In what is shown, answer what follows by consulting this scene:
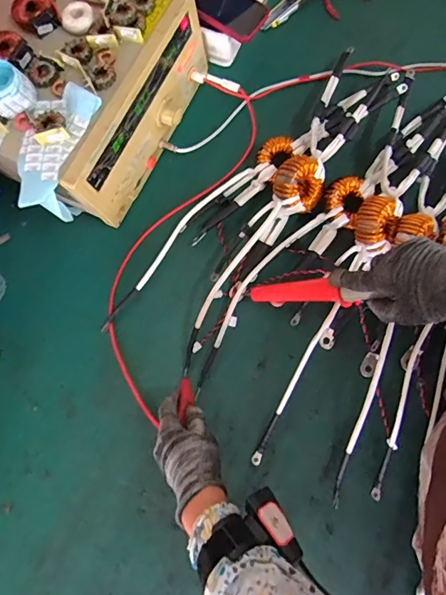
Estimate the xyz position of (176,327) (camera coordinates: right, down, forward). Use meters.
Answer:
(-0.067, 0.041, 0.656)

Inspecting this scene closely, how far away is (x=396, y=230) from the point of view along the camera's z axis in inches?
22.25

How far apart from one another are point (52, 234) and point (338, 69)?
0.54 meters

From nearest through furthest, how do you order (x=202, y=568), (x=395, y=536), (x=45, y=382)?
1. (x=202, y=568)
2. (x=395, y=536)
3. (x=45, y=382)

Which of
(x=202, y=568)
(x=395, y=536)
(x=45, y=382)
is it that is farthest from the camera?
(x=45, y=382)

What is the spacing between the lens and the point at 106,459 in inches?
24.83

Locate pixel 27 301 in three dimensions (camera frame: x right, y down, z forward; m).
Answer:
(-0.295, 0.001, 0.685)

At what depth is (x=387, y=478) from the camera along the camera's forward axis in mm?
580

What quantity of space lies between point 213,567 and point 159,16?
24.44 inches

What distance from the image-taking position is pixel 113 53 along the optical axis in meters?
0.53

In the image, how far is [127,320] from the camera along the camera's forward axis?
2.128ft

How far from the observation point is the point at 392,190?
576 mm

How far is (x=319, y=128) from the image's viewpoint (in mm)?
611

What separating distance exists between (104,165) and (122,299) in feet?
0.65

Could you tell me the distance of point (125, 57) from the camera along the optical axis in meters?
0.53

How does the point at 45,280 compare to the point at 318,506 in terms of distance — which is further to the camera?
the point at 45,280

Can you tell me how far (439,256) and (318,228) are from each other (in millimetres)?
250

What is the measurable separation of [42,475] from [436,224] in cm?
63.2

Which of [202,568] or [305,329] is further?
[305,329]

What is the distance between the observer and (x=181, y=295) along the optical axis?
2.156 ft

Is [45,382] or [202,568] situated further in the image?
[45,382]

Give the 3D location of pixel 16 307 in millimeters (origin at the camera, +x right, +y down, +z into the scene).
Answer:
(-308, 10, 683)

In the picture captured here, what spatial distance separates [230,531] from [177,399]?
0.647 ft
